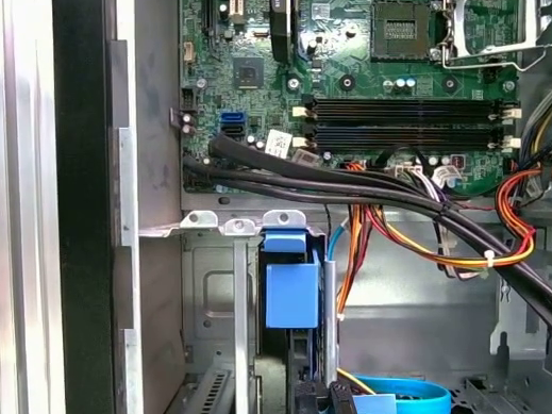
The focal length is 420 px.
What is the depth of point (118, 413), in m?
0.159
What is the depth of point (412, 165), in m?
0.291
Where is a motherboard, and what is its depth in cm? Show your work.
Pixel: (313, 67)
Edges: (181, 83), (516, 83)
Size in pixels = 516 - 181 = 335 px
True size ~ 24.4 cm
Distance from the camera = focal length * true size / size in pixels = 420 * 24.4 / 335 = 30.6 cm
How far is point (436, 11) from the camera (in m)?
0.302
